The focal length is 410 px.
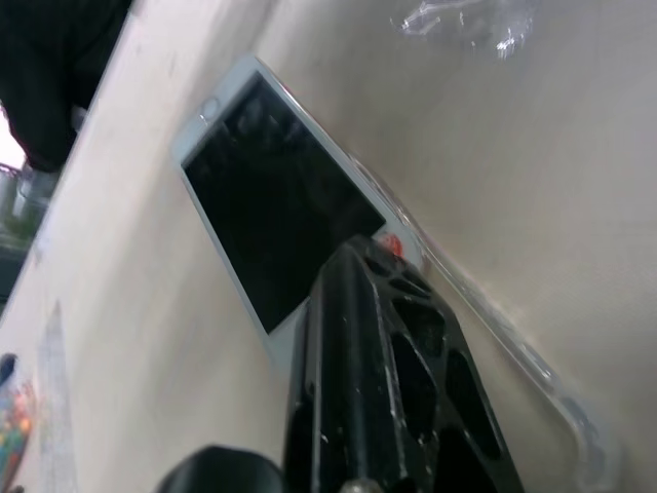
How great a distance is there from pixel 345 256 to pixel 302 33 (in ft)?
0.45

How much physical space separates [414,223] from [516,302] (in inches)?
1.36

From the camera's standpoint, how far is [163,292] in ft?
0.73

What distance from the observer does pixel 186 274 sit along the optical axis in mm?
204

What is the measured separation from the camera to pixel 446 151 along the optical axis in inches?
4.48

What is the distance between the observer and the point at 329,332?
66 mm

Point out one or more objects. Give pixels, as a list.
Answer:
- white smartphone (268, 202)
- clear plastic phone case (513, 355)

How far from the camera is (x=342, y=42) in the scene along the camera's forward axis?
0.516 ft

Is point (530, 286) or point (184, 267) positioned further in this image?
point (184, 267)

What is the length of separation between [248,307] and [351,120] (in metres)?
0.07

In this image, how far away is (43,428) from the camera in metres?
0.31

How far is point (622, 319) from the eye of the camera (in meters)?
0.08

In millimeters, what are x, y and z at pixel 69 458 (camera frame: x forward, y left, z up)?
(262, 170, -139)

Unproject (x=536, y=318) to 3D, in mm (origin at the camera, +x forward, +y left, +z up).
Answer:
(90, -46, -16)

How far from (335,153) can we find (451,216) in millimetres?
42

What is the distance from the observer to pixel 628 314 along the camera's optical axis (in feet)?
0.26

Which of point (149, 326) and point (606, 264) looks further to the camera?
point (149, 326)

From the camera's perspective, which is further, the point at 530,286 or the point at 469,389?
the point at 530,286
